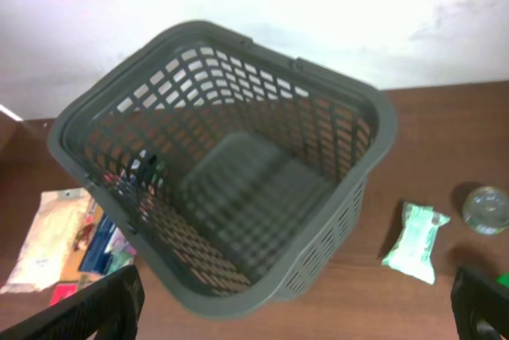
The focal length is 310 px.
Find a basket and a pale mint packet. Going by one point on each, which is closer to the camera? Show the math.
Basket: at (222, 142), depth ≈ 69.0 cm
Pale mint packet: at (407, 259), depth ≈ 49.0 cm
Compare the depths: 49.0 < 69.0
Answer: pale mint packet
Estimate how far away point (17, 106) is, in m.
0.90
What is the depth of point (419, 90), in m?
0.70
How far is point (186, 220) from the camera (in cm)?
61.1
